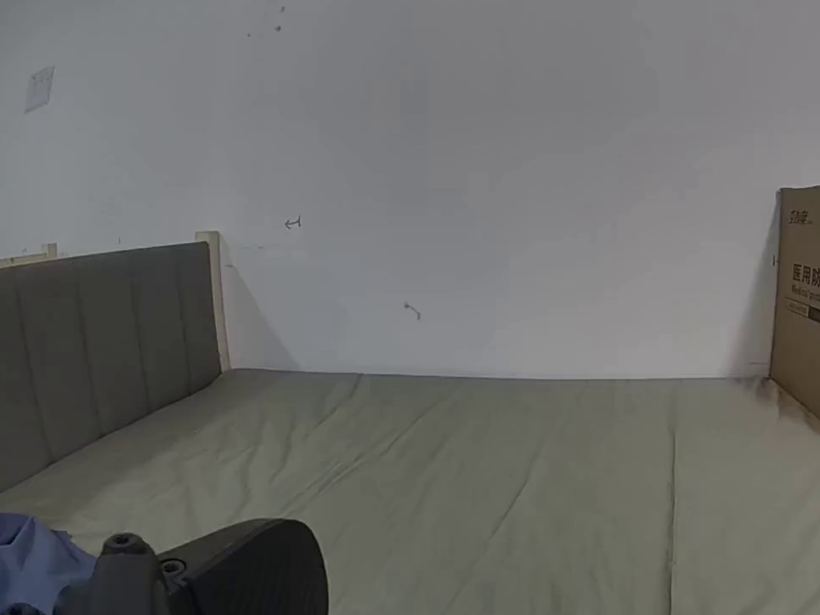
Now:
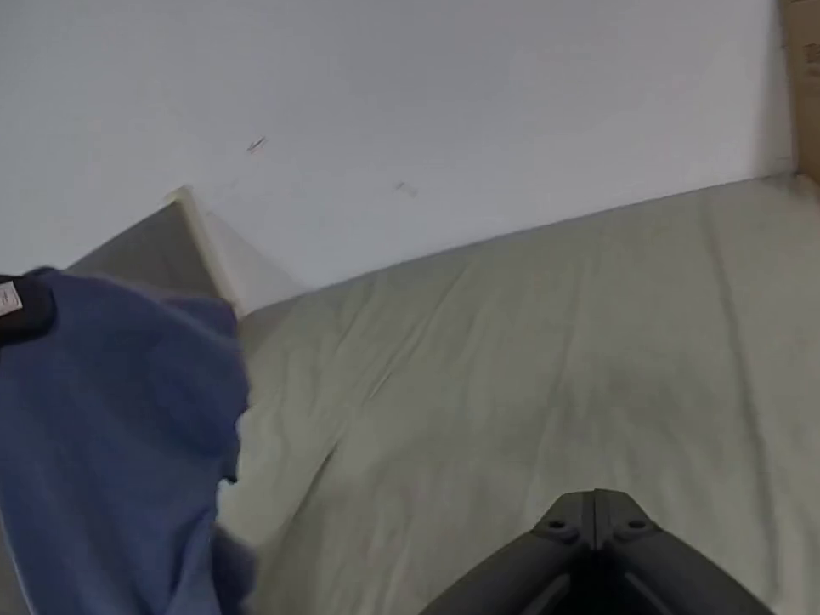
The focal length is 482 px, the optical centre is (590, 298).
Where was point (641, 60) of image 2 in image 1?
[648, 252]
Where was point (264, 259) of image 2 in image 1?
[266, 326]
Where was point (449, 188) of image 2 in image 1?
[451, 322]
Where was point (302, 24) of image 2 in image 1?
[367, 132]
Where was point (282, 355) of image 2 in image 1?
[260, 419]
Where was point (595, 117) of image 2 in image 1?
[595, 294]
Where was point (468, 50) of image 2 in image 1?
[501, 205]
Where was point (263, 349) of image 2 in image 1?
[244, 407]
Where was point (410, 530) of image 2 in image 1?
[343, 601]
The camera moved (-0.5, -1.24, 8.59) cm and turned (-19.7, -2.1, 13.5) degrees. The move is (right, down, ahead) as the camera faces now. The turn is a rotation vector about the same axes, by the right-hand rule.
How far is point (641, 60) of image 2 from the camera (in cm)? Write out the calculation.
Same point in image 1: (648, 252)
Lens distortion: too large to triangulate
Estimated depth ≈ 97.5 cm
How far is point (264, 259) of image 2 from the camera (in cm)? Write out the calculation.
Same point in image 1: (266, 326)
Lens distortion: too large to triangulate
Estimated depth ≈ 106.3 cm
